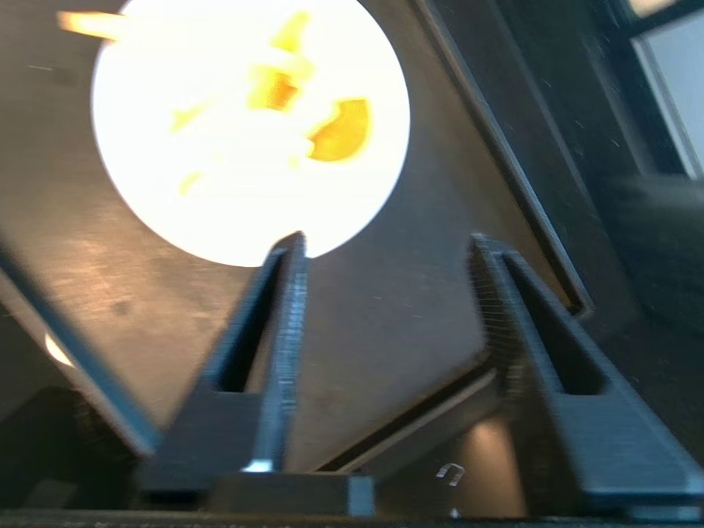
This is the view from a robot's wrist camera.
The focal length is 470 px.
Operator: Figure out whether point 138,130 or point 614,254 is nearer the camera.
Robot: point 138,130
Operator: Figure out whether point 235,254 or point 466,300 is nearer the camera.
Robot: point 235,254
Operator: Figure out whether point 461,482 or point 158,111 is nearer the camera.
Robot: point 158,111
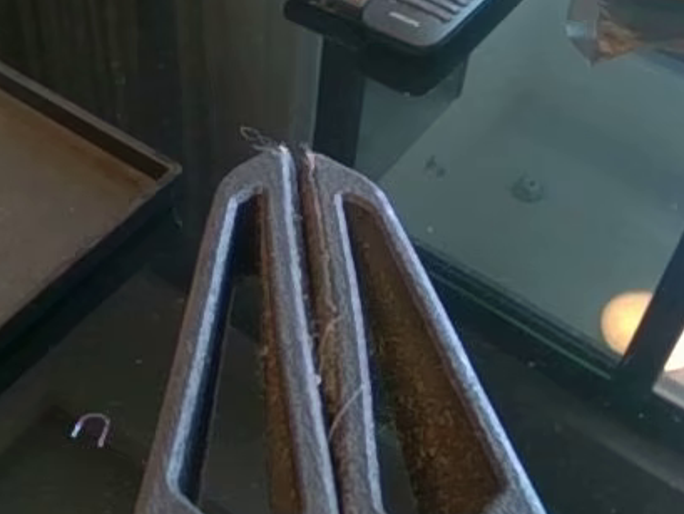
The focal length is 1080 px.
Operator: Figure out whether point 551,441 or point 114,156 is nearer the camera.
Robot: point 551,441
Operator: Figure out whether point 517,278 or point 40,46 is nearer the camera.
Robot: point 517,278
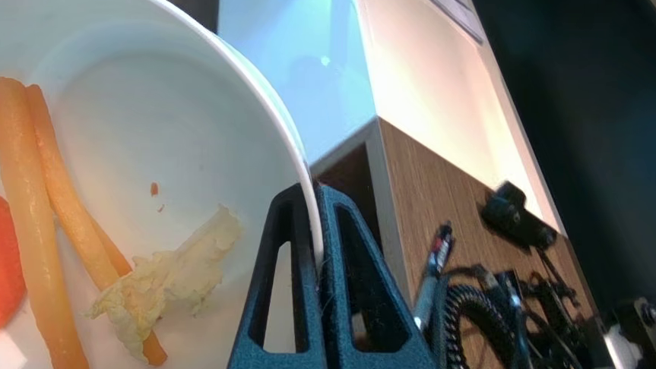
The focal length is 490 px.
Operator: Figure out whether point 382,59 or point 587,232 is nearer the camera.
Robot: point 382,59
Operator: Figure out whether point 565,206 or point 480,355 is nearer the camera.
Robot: point 480,355
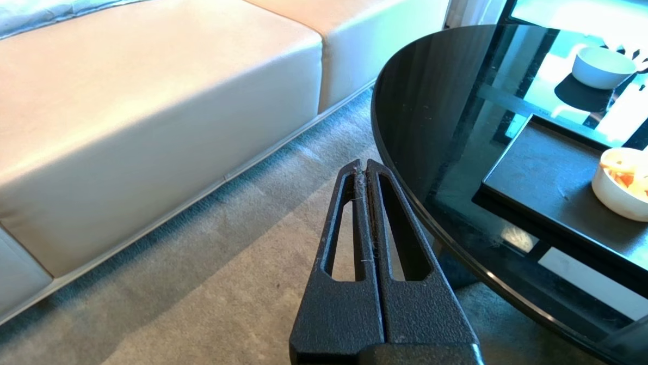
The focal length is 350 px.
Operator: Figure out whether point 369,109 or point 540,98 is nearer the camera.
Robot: point 540,98
